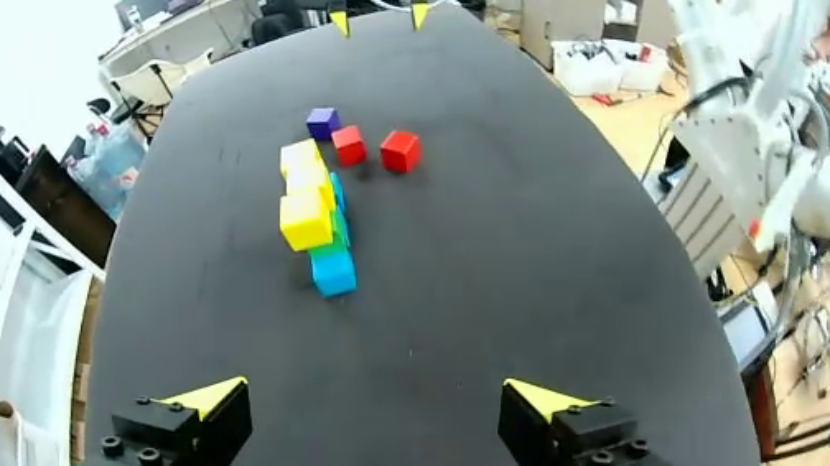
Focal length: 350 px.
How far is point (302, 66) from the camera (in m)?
0.559
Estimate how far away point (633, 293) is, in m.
0.248
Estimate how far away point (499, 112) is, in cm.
39.9
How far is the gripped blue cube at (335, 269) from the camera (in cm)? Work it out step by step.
True span ≈ 3.2 cm
Edge pixels: (314, 274), (352, 266)
Span in the image = √((352 - 314)² + (274 - 266)²) = 39 px
Depth = focal length · true span / span in the image = 350 · 3.2 / 39 = 28.7 cm
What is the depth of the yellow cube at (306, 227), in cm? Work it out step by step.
True span ≈ 4.2 cm
Edge pixels: (299, 191), (310, 247)
Span in the image = √((310 - 299)² + (247 - 191)²) = 57 px
Depth = focal length · true span / span in the image = 350 · 4.2 / 57 = 25.8 cm
